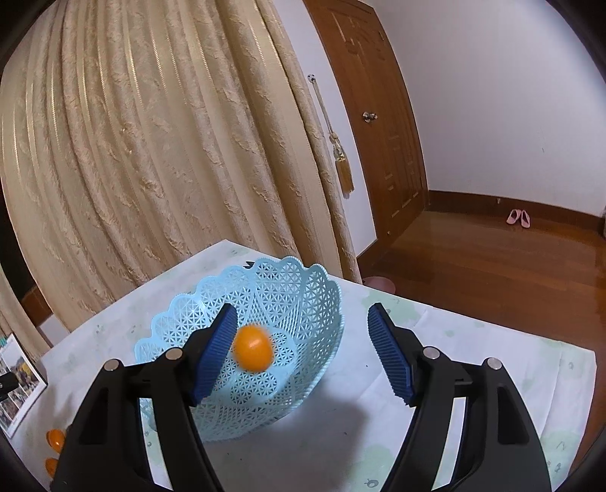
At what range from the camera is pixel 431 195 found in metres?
2.035

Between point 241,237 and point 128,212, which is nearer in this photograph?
point 128,212

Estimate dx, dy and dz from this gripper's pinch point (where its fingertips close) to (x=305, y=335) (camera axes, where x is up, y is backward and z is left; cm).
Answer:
(-4.7, -8.3, -0.4)

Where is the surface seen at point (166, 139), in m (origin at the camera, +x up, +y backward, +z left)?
(0.362, -0.622, 0.449)

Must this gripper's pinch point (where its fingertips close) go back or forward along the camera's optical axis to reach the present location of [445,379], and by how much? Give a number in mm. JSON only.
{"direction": "back", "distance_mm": 73}

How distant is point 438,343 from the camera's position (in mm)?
160

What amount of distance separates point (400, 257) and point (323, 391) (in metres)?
1.565

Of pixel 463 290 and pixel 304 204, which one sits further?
pixel 463 290

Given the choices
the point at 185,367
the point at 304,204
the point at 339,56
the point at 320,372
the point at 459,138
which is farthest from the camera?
the point at 459,138

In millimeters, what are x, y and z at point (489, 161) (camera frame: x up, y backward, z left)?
(749, -1410, -1625)

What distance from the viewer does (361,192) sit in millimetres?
1359

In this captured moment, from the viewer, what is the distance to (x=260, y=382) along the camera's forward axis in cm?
18.1

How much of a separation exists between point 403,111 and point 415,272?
4.440 feet

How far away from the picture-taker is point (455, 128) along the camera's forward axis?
59.32 inches

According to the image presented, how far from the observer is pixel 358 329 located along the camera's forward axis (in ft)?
0.683

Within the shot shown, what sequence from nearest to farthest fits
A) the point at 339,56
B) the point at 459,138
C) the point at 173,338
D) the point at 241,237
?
the point at 173,338 → the point at 241,237 → the point at 339,56 → the point at 459,138

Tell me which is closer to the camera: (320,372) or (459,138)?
(320,372)

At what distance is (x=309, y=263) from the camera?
1000 millimetres

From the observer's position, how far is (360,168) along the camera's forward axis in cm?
132.6

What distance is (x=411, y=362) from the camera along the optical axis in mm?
68

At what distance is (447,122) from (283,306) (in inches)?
85.77

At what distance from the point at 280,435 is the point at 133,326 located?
0.345m

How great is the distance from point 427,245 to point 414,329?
163.3 centimetres

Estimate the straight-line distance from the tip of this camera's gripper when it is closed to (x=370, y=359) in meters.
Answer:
0.093

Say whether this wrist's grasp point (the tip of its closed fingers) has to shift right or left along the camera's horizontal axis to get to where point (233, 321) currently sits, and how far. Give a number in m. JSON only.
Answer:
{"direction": "left", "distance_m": 0.035}

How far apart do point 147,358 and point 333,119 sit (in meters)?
1.293

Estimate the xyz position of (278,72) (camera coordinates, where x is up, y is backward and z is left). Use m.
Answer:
(0.678, -0.711, 0.083)
